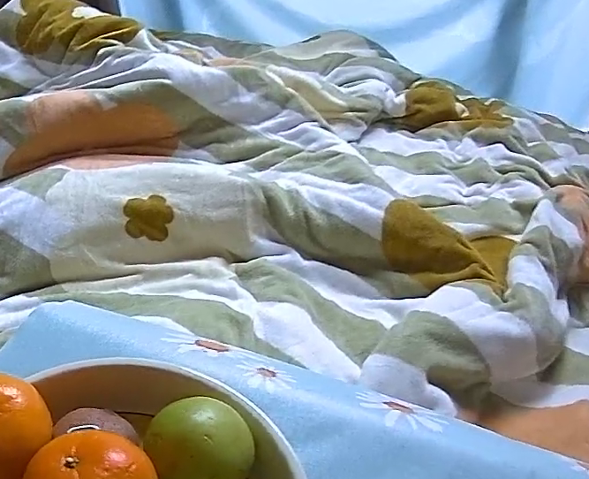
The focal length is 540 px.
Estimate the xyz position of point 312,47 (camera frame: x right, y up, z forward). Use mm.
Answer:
(61, 431, 1175)

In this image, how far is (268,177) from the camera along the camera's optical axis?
30.27 inches

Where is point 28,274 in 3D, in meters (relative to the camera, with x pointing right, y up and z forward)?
(-0.329, -0.036, 0.619)

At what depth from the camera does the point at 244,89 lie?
2.840 feet

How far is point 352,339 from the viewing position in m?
0.570

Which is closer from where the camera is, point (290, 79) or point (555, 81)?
point (290, 79)

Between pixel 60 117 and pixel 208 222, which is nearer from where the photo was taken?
pixel 208 222

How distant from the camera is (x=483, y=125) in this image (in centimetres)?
99.0

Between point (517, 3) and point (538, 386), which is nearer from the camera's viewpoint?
point (538, 386)

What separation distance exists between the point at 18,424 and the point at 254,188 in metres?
0.528

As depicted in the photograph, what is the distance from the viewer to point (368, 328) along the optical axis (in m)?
0.588

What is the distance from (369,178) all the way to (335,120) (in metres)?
0.244

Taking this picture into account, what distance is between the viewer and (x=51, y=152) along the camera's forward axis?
2.461ft

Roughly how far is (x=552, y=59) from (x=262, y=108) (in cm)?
89.9

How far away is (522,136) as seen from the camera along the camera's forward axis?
0.978 meters

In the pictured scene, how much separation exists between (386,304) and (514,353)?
171 millimetres

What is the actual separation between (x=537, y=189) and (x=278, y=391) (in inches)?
27.15

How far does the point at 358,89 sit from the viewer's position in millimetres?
1023

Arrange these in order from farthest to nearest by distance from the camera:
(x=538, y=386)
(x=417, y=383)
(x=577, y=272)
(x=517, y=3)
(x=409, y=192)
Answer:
(x=517, y=3) → (x=409, y=192) → (x=577, y=272) → (x=538, y=386) → (x=417, y=383)

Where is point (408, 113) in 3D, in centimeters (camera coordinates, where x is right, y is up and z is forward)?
(22.7, 24.5, 101.7)

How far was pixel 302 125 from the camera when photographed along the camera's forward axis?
2.827ft

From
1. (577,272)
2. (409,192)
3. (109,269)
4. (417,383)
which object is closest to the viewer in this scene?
(417,383)

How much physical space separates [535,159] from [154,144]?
0.653 meters
